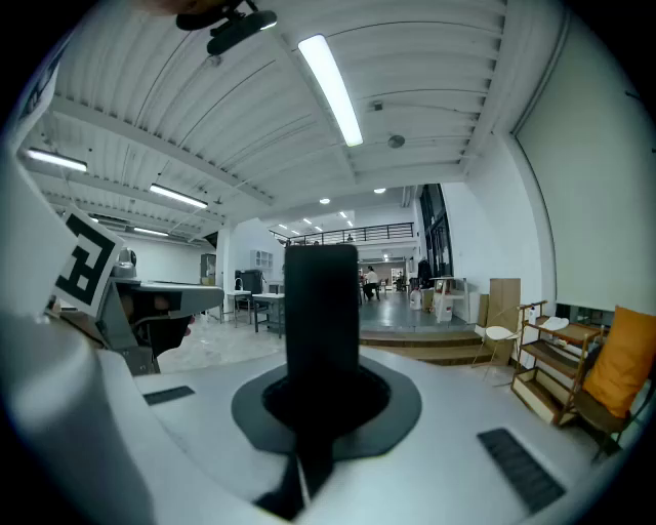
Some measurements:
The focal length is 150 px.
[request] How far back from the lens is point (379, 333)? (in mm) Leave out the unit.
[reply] 2243
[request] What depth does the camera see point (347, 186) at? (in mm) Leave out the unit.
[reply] 2611
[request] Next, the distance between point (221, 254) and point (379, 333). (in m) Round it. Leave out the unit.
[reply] 4.51
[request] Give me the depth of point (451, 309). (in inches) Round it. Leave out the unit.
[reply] 88
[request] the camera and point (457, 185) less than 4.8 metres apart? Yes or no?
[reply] yes
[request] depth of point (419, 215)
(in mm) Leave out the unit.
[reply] 5518
